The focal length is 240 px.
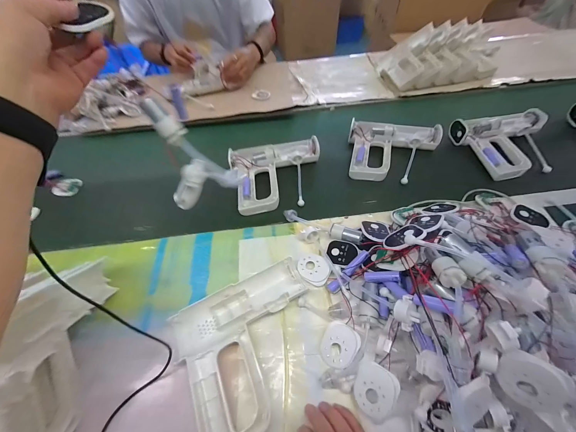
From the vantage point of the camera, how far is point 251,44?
85.5 centimetres

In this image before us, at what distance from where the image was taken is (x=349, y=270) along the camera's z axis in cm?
38.5

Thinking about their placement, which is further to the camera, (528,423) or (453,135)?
(453,135)

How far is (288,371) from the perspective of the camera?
33.4 cm

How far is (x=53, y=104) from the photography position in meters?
0.214

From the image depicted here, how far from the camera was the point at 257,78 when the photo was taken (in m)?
0.877

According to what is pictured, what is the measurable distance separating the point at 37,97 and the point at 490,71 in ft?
3.535

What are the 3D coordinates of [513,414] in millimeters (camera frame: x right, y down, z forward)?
(251, 221, 269)

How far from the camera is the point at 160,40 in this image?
0.939 meters

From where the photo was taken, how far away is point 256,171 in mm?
553

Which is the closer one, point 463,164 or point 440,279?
point 440,279

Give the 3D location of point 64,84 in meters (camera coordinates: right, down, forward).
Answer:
(-0.207, -0.121, 0.223)

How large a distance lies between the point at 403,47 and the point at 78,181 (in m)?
1.021

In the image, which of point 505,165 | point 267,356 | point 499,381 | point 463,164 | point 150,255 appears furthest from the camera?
point 463,164

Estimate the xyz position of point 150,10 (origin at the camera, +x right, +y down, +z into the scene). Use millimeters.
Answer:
(-493, -733, 865)

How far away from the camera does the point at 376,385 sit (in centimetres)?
29.7

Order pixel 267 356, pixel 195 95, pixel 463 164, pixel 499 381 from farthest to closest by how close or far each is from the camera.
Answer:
1. pixel 195 95
2. pixel 463 164
3. pixel 267 356
4. pixel 499 381

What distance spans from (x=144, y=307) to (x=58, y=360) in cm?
11.1

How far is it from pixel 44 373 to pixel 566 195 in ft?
2.867

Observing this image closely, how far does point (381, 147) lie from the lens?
590 mm

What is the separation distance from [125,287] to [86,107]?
1.994 feet

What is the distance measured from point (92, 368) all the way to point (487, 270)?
0.510 m

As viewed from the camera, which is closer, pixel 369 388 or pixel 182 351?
pixel 369 388
